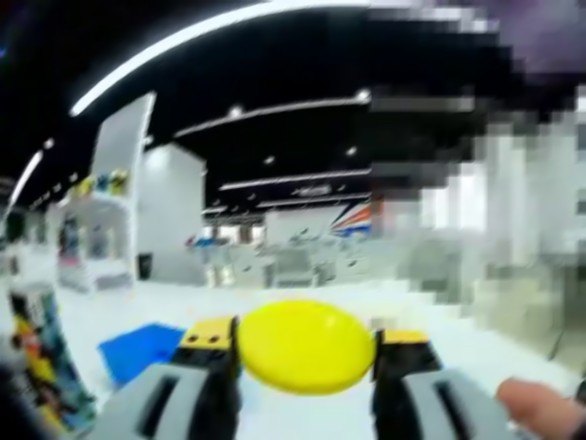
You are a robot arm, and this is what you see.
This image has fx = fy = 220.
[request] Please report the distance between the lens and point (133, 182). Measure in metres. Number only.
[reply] 1.110
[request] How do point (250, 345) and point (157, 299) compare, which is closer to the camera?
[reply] point (250, 345)
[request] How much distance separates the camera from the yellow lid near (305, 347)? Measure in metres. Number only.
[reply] 0.080
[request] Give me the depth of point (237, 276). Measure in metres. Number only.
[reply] 2.656
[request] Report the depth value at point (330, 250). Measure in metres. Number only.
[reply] 2.446
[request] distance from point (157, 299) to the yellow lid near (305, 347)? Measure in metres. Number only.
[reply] 1.041
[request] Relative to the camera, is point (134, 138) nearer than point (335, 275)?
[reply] Yes.
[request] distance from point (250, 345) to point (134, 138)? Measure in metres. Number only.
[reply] 1.615
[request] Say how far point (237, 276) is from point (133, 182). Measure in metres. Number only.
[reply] 1.835
